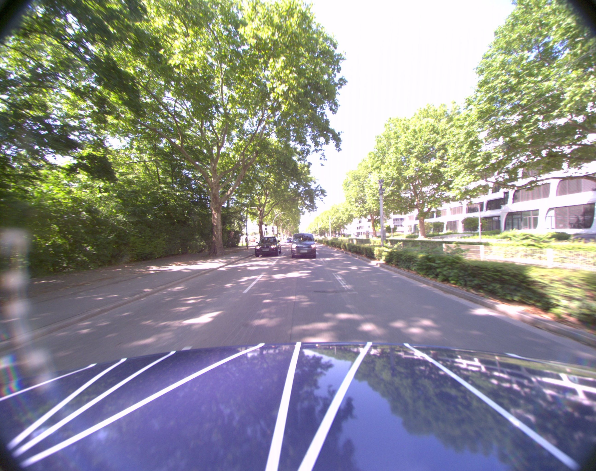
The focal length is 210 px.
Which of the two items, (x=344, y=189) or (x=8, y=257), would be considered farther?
(x=344, y=189)

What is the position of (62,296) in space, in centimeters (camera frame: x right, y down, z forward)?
(-727, 178, 641)

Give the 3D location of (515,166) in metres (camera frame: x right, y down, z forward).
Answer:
(23.75, -7.83, 22.94)

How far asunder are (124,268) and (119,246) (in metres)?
1.44

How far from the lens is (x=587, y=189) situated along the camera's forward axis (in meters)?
25.5

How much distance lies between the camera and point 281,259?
50.5 ft

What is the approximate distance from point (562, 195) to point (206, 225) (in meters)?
46.1

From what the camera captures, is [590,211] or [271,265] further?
[590,211]

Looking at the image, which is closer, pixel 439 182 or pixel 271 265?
pixel 271 265

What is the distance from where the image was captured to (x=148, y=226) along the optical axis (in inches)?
576

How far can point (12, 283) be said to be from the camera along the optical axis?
8024 mm

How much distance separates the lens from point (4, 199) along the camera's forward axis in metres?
7.18

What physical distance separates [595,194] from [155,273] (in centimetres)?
4497

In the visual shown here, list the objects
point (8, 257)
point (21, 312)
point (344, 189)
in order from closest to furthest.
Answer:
point (21, 312) < point (8, 257) < point (344, 189)

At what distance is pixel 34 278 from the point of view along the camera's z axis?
865 cm

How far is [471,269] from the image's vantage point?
5.31 metres

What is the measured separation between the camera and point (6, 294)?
22.5 feet

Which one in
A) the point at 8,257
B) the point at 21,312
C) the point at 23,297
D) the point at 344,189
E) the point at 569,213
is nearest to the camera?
the point at 21,312

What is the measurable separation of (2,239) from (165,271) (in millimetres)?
5193

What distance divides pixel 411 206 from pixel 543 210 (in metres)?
17.8

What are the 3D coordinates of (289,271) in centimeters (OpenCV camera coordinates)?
(-48, 163, 1014)

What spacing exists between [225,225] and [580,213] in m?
45.5

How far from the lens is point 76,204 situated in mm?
12870
